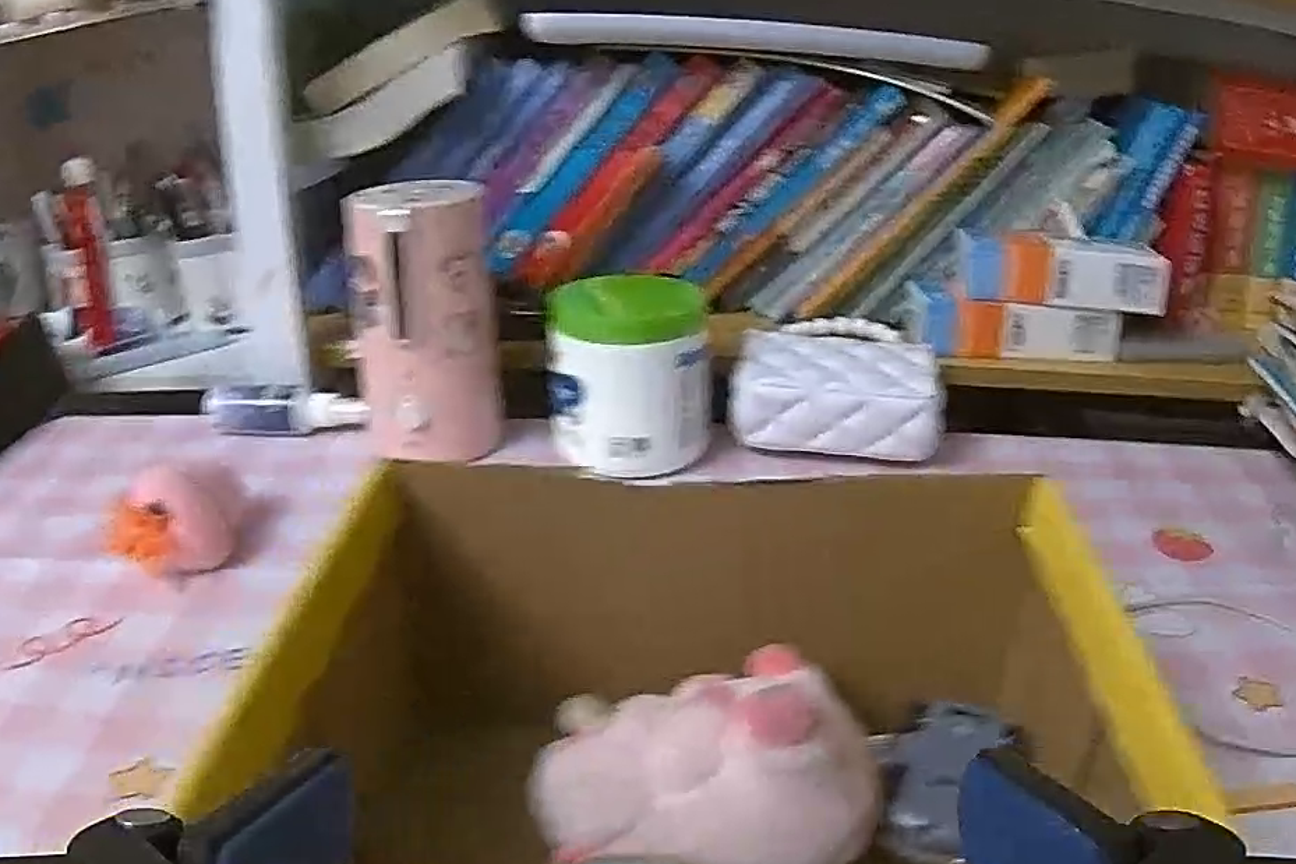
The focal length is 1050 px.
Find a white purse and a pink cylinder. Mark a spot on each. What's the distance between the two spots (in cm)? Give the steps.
White purse: at (837, 398), depth ≈ 60.2 cm
Pink cylinder: at (419, 321), depth ≈ 58.3 cm
Difference in the image plane ≈ 24.6 cm
Depth difference = 60.2 - 58.3 = 1.9 cm
Total distance = √(difference in the image plane² + depth difference²) = √(24.6² + 1.9²) = 24.7 cm
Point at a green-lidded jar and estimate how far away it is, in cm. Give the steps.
Location: (628, 377)
Opposite edges: (553, 382), (710, 372)
Apparent size = √((710 - 553)² + (382 - 372)²) = 157 px
True size ≈ 9.1 cm
Distance from the camera = focal length × true size / apparent size = 1050 × 9.1 / 157 = 60.9 cm
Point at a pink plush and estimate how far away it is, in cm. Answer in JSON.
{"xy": [712, 789], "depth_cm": 29.8}
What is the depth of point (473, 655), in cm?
39.4
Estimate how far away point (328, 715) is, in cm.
30.0
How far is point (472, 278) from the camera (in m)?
0.593
